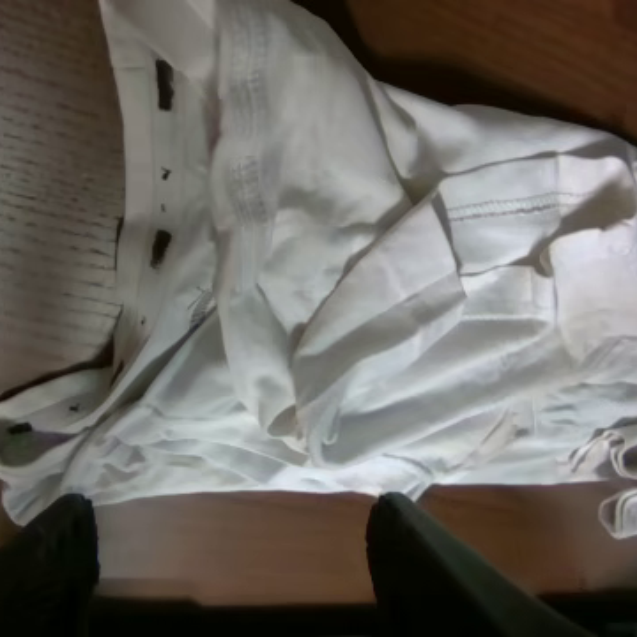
Say whether the arm needs to shift left or right to align with the white cloth at 452,294.
right
From the camera, how far is the white cloth at 452,294 (centimetres)? Just the number.
20.7
